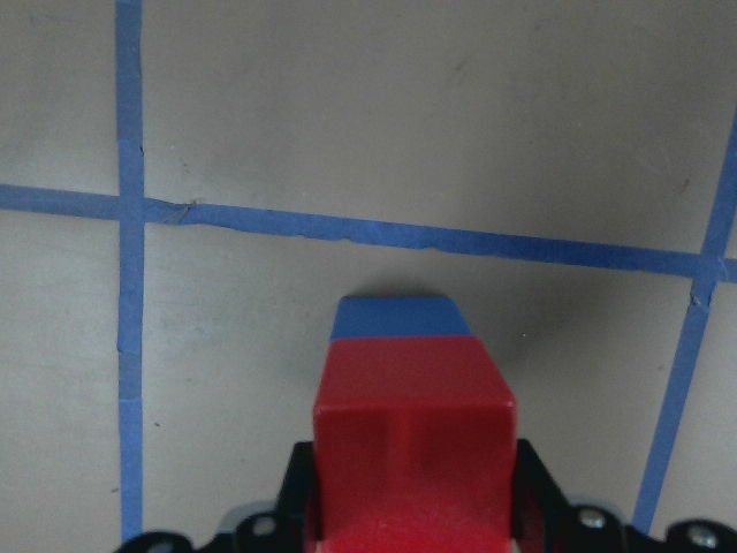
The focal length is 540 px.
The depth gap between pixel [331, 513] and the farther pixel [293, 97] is 6.7 centimeters.
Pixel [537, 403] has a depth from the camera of 23.4 centimeters.
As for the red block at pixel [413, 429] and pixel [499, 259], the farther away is pixel [499, 259].
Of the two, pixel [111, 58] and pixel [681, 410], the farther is pixel [681, 410].
